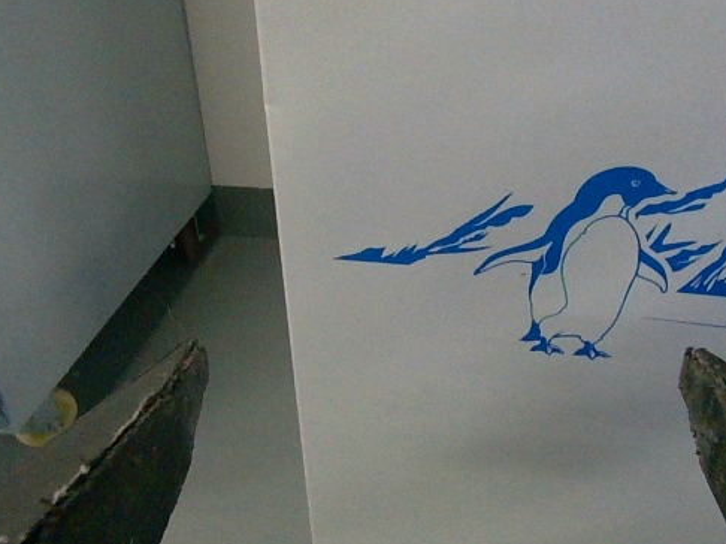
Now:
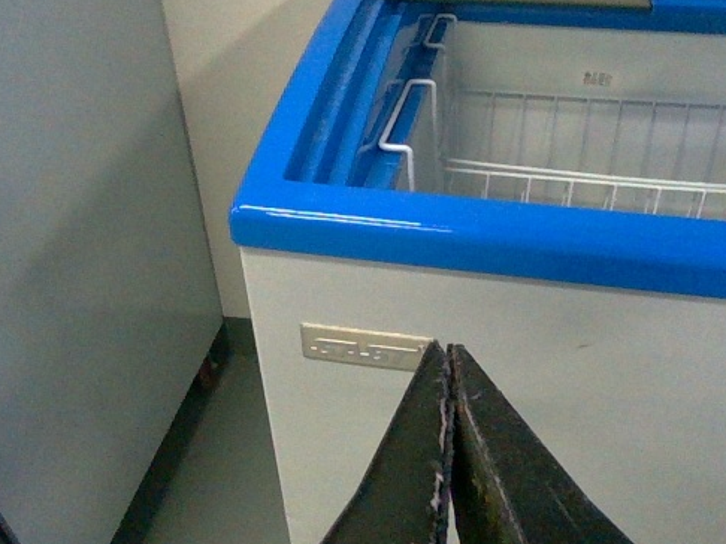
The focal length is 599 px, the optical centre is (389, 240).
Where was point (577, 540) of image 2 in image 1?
on the gripper
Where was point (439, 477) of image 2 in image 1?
on the gripper
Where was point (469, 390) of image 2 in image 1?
on the gripper
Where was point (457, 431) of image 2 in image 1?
on the gripper
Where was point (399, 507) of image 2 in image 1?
on the gripper
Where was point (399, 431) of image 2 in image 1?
on the gripper
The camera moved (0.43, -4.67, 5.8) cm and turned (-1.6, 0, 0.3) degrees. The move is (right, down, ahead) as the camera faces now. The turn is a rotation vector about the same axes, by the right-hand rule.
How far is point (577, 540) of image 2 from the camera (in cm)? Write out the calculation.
In image 1: it moves with the camera, so can't triangulate
Depth by eye ≈ 6.1 cm
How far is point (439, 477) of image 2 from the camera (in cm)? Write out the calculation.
In image 1: it moves with the camera, so can't triangulate
Depth by eye ≈ 6.9 cm
